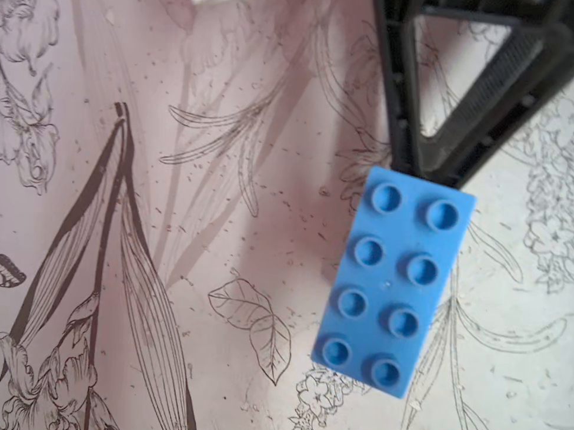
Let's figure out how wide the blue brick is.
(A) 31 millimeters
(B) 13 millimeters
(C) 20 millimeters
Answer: (A) 31 millimeters
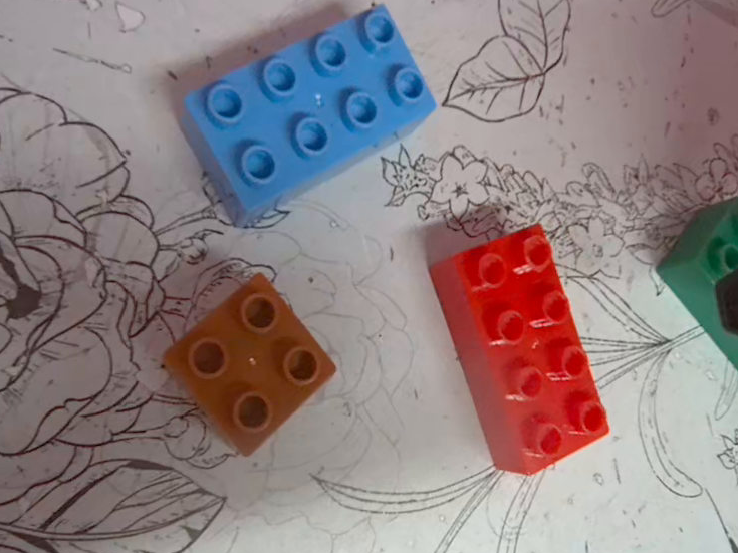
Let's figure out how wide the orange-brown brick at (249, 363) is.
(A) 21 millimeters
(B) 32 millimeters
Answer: (B) 32 millimeters
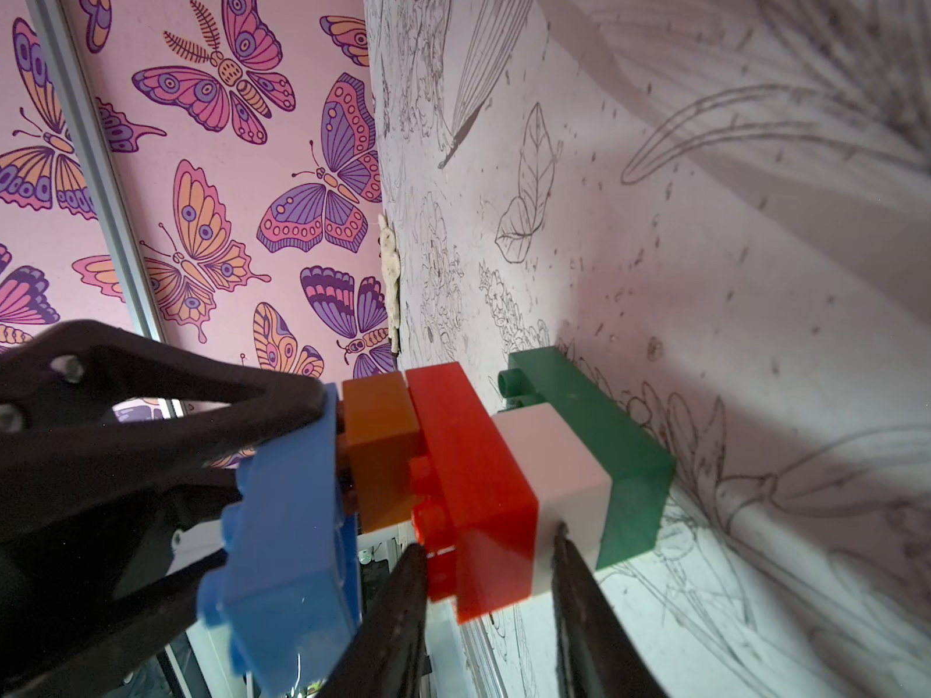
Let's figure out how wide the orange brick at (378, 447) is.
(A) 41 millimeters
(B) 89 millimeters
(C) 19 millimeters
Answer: (C) 19 millimeters
